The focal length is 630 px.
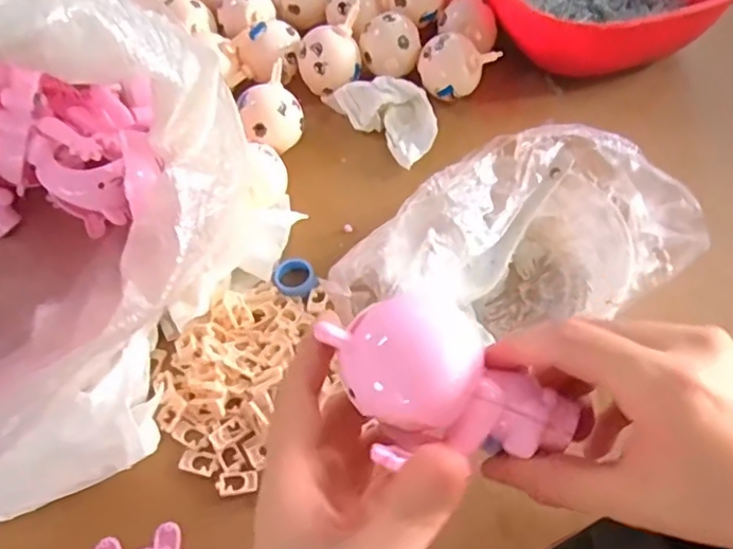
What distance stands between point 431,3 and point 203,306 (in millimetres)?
306

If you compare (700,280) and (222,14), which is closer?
(700,280)

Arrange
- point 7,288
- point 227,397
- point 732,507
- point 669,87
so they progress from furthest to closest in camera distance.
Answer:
point 669,87 > point 7,288 > point 227,397 > point 732,507

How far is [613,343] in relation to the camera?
0.205m

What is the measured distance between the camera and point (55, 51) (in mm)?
312

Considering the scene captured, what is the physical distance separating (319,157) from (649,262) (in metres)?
0.260

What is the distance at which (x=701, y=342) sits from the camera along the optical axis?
204mm

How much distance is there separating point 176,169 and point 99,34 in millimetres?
72

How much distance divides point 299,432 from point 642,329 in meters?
0.130

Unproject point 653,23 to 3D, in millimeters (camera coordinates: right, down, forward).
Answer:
(201, -175, 437)

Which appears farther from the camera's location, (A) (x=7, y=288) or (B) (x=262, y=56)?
(B) (x=262, y=56)

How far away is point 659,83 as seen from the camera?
0.516 meters

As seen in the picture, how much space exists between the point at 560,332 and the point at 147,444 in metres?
0.233

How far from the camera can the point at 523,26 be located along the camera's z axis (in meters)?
0.487

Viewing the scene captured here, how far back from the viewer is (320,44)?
0.498 meters

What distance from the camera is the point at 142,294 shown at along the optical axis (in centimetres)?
34.7

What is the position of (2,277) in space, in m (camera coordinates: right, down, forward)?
(-0.251, 0.004, 0.469)

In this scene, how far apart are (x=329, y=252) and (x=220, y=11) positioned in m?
0.245

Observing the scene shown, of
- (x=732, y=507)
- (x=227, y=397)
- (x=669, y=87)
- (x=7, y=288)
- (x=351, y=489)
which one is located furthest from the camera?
(x=669, y=87)

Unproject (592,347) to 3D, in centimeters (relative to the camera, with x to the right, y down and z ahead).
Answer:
(7.8, 2.5, 20.8)

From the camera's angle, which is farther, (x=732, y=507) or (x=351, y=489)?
(x=351, y=489)

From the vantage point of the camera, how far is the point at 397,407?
230mm

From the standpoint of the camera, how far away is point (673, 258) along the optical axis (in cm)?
37.1
